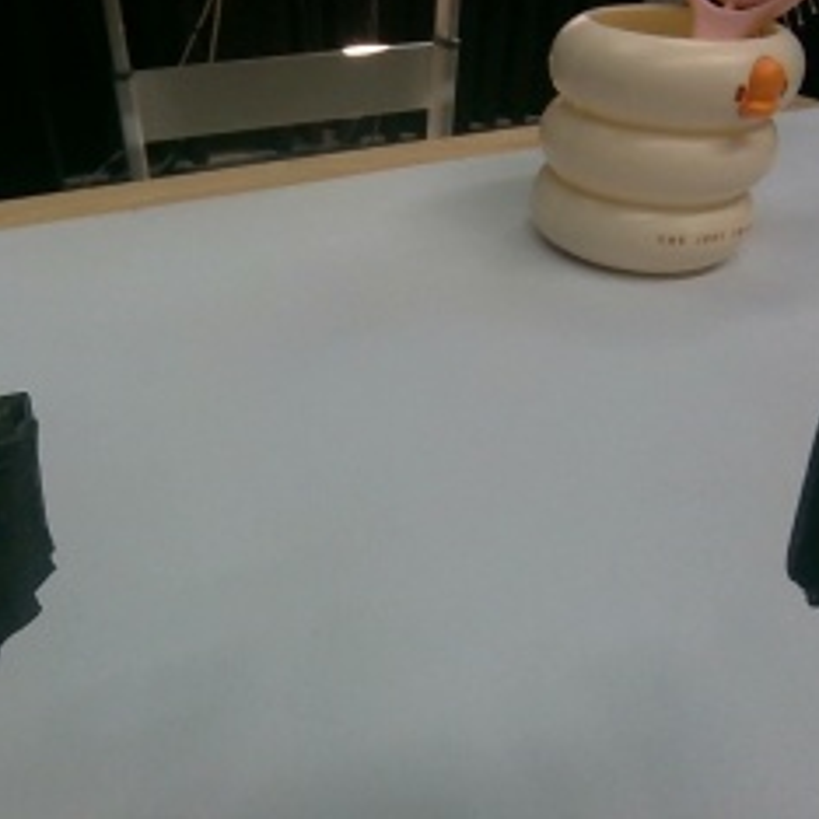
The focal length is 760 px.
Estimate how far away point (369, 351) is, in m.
0.295
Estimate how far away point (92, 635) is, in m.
0.190
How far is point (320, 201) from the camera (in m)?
0.418
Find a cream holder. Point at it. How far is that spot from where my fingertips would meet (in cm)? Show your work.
Where the fingertips would meet: pixel (411, 450), depth ≈ 11.4 cm
Cream holder: pixel (659, 127), depth ≈ 30.6 cm
Forward = object depth − fingertip depth = 30.6 − 11.4 = 19.2 cm
Right of the fingertips ≈ 11.7 cm
Down from the fingertips ≈ -11.8 cm
Straight-line distance = √(forward² + right² + down²) = √(19.2² + 11.7² + (-11.8)²) = 25.4 cm
